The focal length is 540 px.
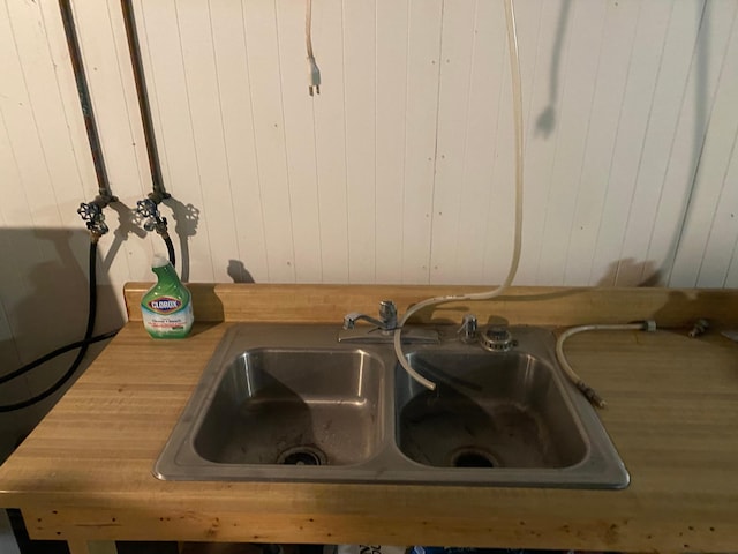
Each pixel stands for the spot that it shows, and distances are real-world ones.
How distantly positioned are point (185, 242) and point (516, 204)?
73 centimetres

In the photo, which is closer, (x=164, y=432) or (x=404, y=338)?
(x=164, y=432)

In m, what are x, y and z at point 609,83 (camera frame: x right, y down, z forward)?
(0.47, -0.38, 1.07)

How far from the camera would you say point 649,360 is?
1074 millimetres

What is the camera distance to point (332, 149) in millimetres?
1137

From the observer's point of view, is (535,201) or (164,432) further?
(535,201)

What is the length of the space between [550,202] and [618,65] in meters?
0.29

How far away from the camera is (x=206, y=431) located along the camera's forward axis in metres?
0.95

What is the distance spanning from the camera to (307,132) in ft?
3.68

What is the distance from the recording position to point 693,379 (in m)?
1.02

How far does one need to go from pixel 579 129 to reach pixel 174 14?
2.73ft

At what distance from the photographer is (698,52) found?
3.41 ft

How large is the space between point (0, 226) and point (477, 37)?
110cm

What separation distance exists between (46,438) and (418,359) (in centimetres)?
68

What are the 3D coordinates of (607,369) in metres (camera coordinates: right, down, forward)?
(0.46, 0.18, 1.05)

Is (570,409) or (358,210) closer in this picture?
(570,409)

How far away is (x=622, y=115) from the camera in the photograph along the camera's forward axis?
42.9 inches

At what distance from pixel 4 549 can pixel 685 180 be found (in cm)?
171

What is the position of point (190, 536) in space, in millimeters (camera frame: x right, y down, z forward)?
(-260, 378, 790)

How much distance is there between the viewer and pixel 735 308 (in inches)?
46.3

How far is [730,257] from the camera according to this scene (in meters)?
1.22
